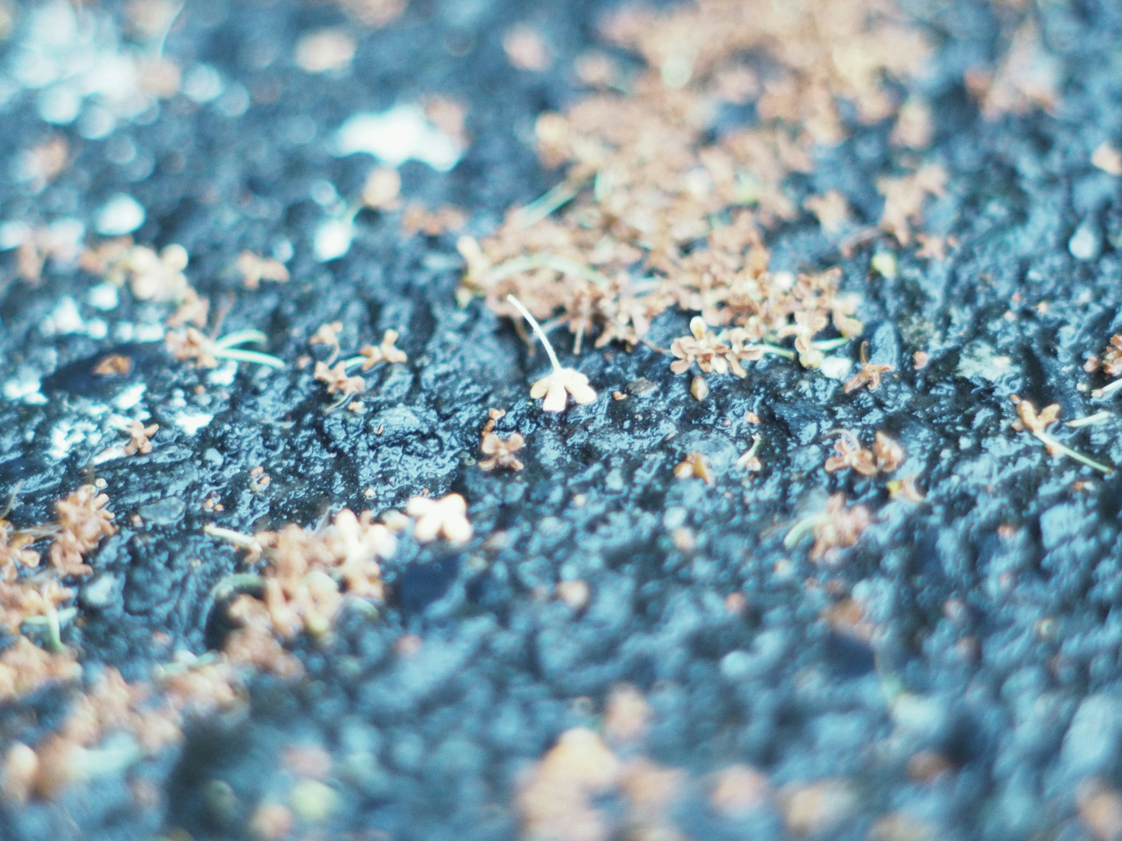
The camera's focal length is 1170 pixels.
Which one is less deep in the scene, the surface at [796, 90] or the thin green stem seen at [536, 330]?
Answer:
the thin green stem seen at [536, 330]
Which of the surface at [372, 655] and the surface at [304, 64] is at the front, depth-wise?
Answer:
the surface at [372, 655]
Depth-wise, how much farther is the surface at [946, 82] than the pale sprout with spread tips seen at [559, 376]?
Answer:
approximately 30 mm
